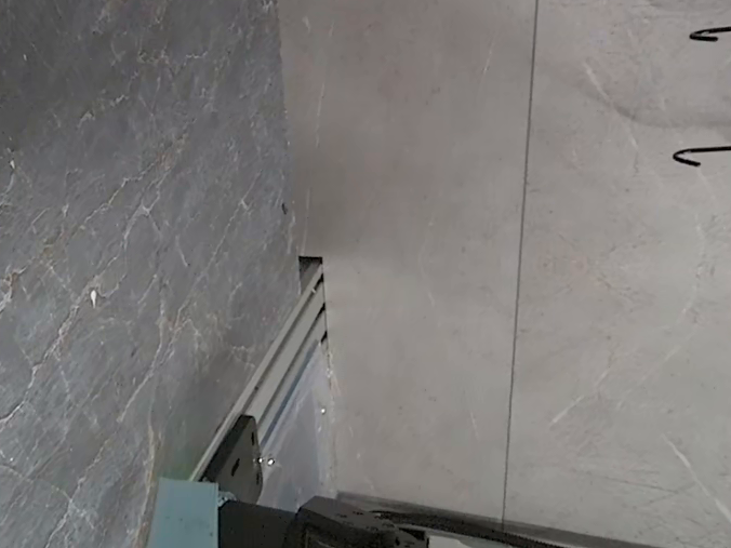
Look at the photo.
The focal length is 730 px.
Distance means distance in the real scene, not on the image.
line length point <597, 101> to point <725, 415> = 27.1 cm
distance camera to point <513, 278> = 68.5 cm
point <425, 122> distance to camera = 64.8 cm
